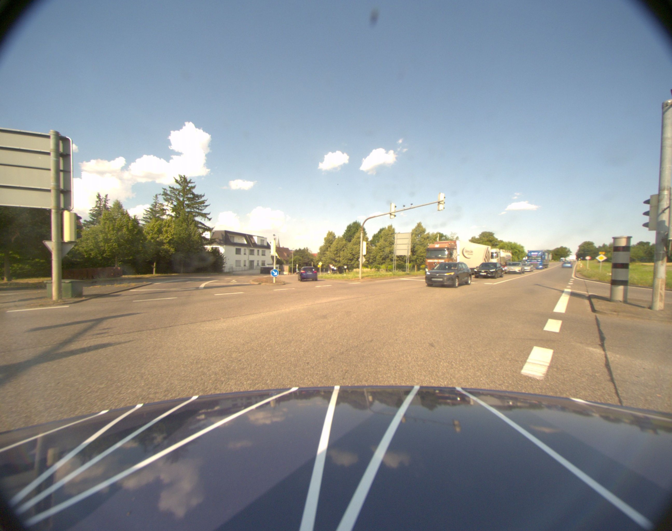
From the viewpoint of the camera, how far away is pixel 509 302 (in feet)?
32.7

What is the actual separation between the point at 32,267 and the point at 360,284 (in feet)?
106

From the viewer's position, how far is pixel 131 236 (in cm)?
2528

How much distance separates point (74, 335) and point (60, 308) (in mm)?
4489

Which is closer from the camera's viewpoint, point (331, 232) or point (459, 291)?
point (459, 291)

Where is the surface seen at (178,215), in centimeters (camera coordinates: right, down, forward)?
(-2903, -960, 4305)

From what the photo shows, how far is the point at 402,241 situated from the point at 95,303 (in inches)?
1104

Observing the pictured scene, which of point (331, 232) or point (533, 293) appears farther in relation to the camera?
point (331, 232)

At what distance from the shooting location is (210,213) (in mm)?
45008

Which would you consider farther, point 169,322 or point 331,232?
point 331,232

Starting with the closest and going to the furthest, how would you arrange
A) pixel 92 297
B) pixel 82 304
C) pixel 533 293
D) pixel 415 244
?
pixel 82 304 < pixel 92 297 < pixel 533 293 < pixel 415 244

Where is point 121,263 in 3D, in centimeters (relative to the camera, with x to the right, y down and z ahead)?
(-2731, -63, 2989)

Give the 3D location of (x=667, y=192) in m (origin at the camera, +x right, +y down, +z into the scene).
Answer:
(9.57, -2.20, 6.83)

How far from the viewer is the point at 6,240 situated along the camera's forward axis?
14.4 metres

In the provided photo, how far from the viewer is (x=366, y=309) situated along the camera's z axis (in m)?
8.80

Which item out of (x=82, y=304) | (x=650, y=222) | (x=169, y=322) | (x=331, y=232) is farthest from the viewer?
(x=331, y=232)

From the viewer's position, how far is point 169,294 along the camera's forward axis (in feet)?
41.3

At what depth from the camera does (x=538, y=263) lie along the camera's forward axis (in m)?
47.4

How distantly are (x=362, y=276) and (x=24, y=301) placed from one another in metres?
21.7

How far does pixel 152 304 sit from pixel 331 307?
7.19 metres

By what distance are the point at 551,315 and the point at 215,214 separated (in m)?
49.6

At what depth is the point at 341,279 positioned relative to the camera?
24.6m

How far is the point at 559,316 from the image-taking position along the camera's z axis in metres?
7.57
